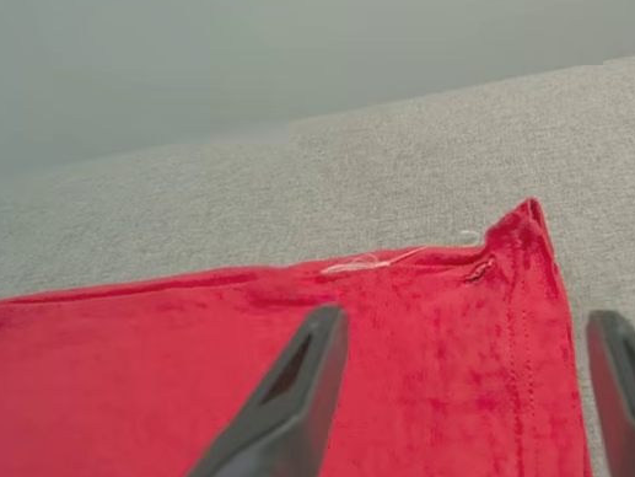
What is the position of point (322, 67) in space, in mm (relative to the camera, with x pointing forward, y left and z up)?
(592, -7, 163)

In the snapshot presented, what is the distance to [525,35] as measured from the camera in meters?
0.52

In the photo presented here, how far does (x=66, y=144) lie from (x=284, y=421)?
0.71 metres

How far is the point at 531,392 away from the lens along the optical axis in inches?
6.57

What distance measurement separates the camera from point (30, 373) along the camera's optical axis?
252 millimetres

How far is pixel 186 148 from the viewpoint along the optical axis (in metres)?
0.41

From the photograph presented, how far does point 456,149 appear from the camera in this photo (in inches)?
11.72

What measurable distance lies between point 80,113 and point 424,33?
37.8cm

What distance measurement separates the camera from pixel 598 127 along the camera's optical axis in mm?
277

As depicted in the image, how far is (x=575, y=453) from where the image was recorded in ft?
0.48

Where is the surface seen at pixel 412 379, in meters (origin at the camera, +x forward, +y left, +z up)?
(0.186, -0.030, -0.044)

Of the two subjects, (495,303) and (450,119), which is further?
(450,119)

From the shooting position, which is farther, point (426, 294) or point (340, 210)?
point (340, 210)

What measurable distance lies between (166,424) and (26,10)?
0.55 metres

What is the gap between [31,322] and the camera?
0.908 feet

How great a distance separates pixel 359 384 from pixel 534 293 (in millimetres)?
65

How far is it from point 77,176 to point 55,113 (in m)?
0.33

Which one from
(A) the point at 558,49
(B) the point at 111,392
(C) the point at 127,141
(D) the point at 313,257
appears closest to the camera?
(B) the point at 111,392

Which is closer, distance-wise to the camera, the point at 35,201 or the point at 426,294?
the point at 426,294

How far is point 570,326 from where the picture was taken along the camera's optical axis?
7.06 inches

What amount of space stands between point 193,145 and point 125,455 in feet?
0.81

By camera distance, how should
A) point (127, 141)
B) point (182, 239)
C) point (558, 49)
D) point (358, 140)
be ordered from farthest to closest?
point (127, 141)
point (558, 49)
point (358, 140)
point (182, 239)

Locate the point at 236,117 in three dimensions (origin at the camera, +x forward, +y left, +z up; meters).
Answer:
(0.654, 0.079, 0.124)
